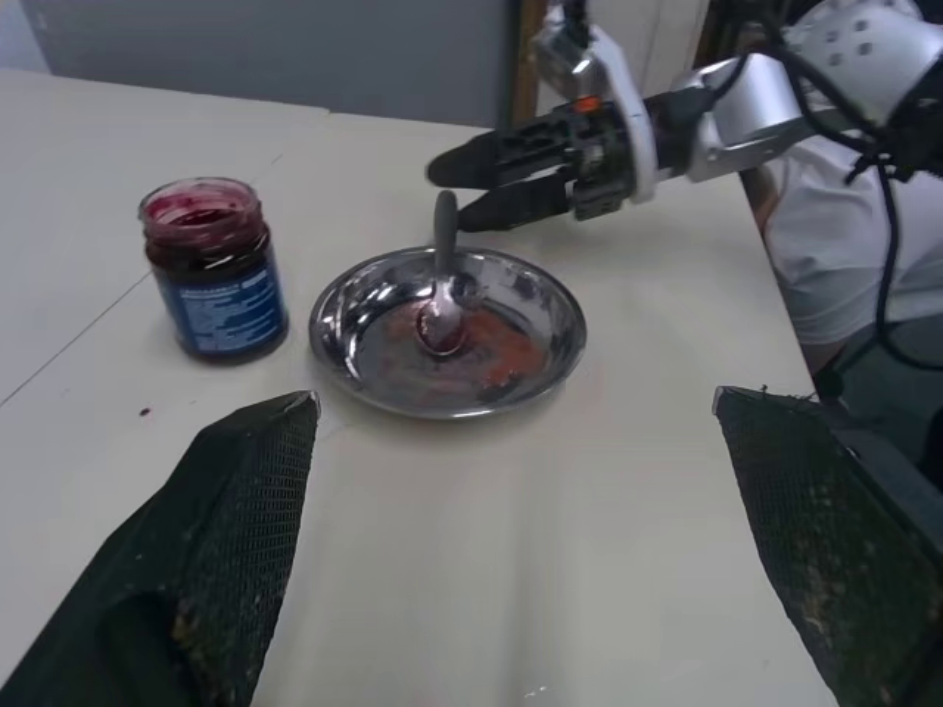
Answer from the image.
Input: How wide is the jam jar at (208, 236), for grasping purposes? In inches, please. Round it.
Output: 2
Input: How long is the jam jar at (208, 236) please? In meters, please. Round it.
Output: 0.09
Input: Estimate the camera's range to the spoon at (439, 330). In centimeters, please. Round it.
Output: 31
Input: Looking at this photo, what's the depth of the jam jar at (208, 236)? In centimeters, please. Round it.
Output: 25
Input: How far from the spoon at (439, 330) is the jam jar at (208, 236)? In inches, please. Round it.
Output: 5
